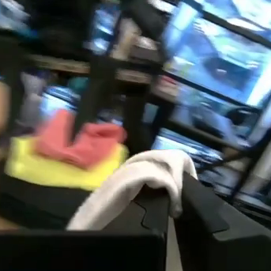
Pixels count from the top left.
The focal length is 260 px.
For the spot at pixel x=22, y=226 versus the white cloth near x=150, y=172, the deeper object is the spot at pixel x=22, y=226.
The camera sees the spot at pixel x=203, y=199 at a depth of 74 millimeters.
The estimated distance from the white cloth near x=150, y=172 to the spot at pixel x=196, y=46 is 3452 millimeters.
In camera coordinates, the spot at pixel x=153, y=120 has a depth of 1129 millimeters.
Of the two, the spot at pixel x=196, y=46 and the spot at pixel x=159, y=131, the farther is the spot at pixel x=196, y=46.
